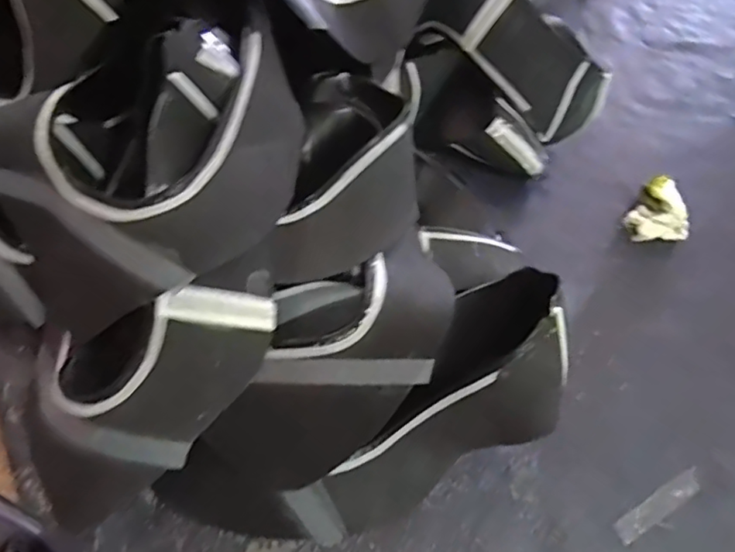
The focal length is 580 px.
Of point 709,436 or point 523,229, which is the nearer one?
point 709,436

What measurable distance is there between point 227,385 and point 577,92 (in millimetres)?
387

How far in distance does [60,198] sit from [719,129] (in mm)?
597

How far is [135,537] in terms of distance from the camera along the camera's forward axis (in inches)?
13.87

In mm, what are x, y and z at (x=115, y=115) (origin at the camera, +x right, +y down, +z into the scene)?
(-161, -102, 371)

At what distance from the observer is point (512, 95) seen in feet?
1.68

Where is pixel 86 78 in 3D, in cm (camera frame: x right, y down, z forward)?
(-16.7, -11.7, 34.4)

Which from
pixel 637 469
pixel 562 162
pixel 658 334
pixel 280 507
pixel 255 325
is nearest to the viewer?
pixel 255 325

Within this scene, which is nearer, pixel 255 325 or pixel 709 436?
pixel 255 325

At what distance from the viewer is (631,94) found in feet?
1.98

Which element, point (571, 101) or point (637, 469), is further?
point (571, 101)

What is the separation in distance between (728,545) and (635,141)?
1.180 ft

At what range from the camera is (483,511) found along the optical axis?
384mm

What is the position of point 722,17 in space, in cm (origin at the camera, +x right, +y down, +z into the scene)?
(42.3, -30.7, 69.0)

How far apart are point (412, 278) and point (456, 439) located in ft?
0.36

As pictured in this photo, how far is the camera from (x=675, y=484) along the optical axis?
401mm

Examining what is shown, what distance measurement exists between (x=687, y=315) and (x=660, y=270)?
0.145 ft

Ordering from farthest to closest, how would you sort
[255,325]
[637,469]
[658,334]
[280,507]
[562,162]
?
[562,162]
[658,334]
[637,469]
[280,507]
[255,325]

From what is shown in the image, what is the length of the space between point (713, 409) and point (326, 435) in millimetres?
293

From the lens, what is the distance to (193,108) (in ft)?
1.06

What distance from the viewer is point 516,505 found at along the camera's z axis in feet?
1.27

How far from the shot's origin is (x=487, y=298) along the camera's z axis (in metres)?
0.36

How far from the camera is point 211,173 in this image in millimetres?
317
